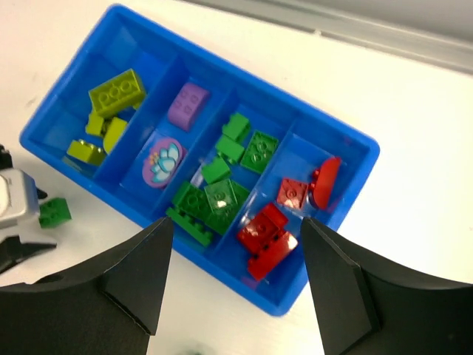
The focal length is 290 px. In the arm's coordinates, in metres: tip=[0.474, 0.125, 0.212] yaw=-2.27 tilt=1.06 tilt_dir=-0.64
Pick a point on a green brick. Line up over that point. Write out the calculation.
Green brick: at (261, 147)
Where the gripper would land: (255, 232)
Error right in the picture ~ 0.010 m
Error up in the picture ~ 0.103 m
Picture right, in the arm's axes = (cos(yaw), sin(yaw)) = (cos(-2.27), sin(-2.27)) = (-0.644, -0.765)
Picture up, in the arm's axes = (-sin(yaw), cos(yaw)) = (0.765, -0.644)
Move = error right * picture right + error up * picture up = 0.010 * (-0.644, -0.765) + 0.103 * (0.765, -0.644) = (0.072, -0.074) m
Goal = tip + move = (0.474, 0.125) + (0.072, -0.074) = (0.546, 0.051) m
Length of the move = sqrt(0.072**2 + (-0.074)**2) = 0.103 m
Lined up to begin with (within 0.02 m)? 0.103 >= 0.02, so no
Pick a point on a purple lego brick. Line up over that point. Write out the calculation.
Purple lego brick: at (189, 101)
Where the gripper would land: (255, 232)
Error right in the picture ~ -0.081 m
Error up in the picture ~ 0.166 m
Picture right, in the arm's axes = (cos(yaw), sin(yaw)) = (cos(-2.27), sin(-2.27)) = (-0.644, -0.765)
Picture up, in the arm's axes = (-sin(yaw), cos(yaw)) = (0.765, -0.644)
Move = error right * picture right + error up * picture up = -0.081 * (-0.644, -0.765) + 0.166 * (0.765, -0.644) = (0.179, -0.045) m
Goal = tip + move = (0.474, 0.125) + (0.179, -0.045) = (0.653, 0.080) m
Length of the move = sqrt(0.179**2 + (-0.045)**2) = 0.185 m
Lined up to begin with (within 0.02 m)? 0.185 >= 0.02, so no
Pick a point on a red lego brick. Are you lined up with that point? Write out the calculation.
Red lego brick: at (293, 191)
Where the gripper would land: (255, 232)
Error right in the picture ~ 0.045 m
Error up in the picture ~ 0.047 m
Picture right, in the arm's axes = (cos(yaw), sin(yaw)) = (cos(-2.27), sin(-2.27)) = (-0.644, -0.765)
Picture up, in the arm's axes = (-sin(yaw), cos(yaw)) = (0.765, -0.644)
Move = error right * picture right + error up * picture up = 0.045 * (-0.644, -0.765) + 0.047 * (0.765, -0.644) = (0.007, -0.065) m
Goal = tip + move = (0.474, 0.125) + (0.007, -0.065) = (0.481, 0.060) m
Length of the move = sqrt(0.007**2 + (-0.065)**2) = 0.065 m
Lined up (within 0.02 m)? 0.065 >= 0.02, so no
